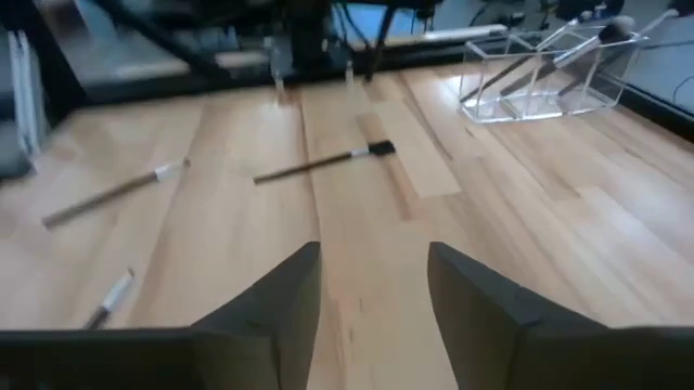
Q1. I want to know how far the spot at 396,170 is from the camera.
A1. Somewhere near 35.4 cm.

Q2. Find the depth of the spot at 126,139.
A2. 44.3 cm from the camera.

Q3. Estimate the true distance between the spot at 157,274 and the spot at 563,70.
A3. Estimated: 45.5 cm.

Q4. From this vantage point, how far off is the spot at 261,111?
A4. Around 47.8 cm.

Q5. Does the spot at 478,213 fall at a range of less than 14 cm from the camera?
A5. No.

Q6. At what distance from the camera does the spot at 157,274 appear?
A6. It's 27.1 cm away.

